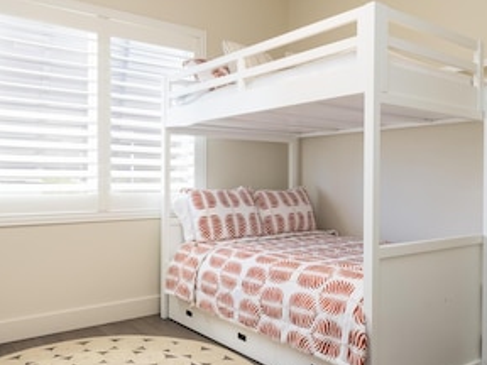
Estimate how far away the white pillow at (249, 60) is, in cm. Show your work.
Edge pixels: (222, 41), (271, 60)
Actual span ≈ 36.6 cm
Span in the image = √((271 - 222)² + (60 - 41)²) = 53 px
Focal length ≈ 470 px
Depth = focal length · actual span / span in the image = 470 · 36.6 / 53 = 324.6 cm
